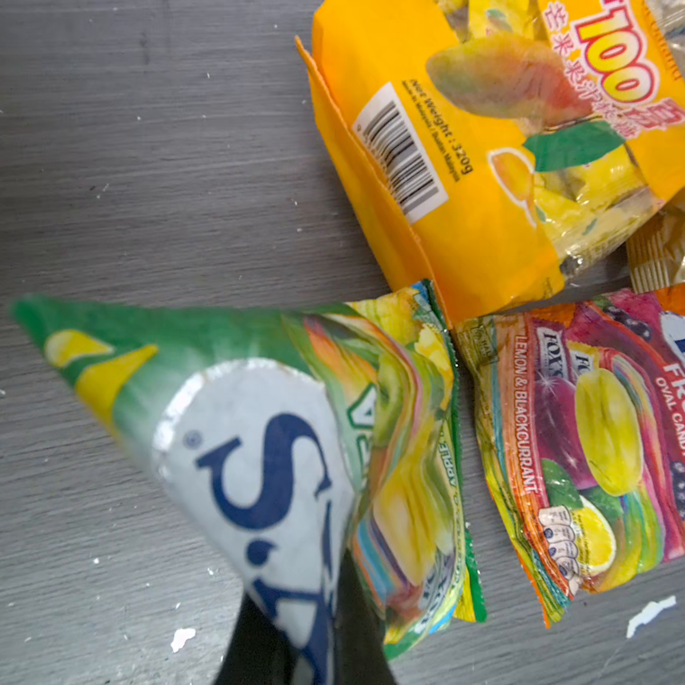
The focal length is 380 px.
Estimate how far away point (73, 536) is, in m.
0.170
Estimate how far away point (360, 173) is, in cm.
17.0
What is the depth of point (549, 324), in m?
0.196
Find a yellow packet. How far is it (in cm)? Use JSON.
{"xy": [426, 103], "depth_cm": 15.0}
